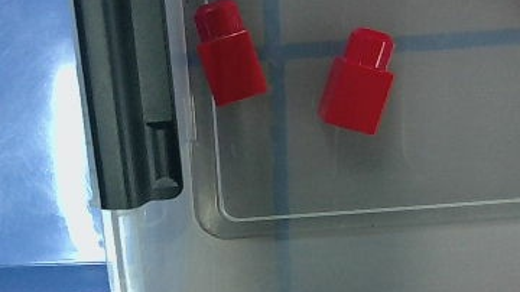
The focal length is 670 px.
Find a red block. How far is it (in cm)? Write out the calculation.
Position in the image: (358, 86)
Edge pixels: (345, 127), (376, 31)
Apparent span = sqrt((376 - 345)^2 + (127 - 31)^2) = 101 px
Physical span: about 5.7 cm
Depth = focal length * physical span / apparent span = 670 * 5.7 / 101 = 37.8 cm
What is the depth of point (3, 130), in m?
0.427
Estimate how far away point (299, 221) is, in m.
0.437
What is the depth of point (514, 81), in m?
0.413
